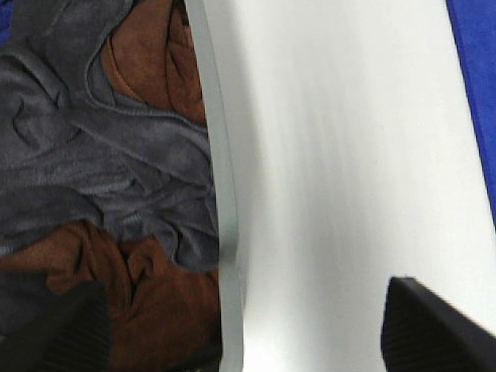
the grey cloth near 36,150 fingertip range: 12 inches.
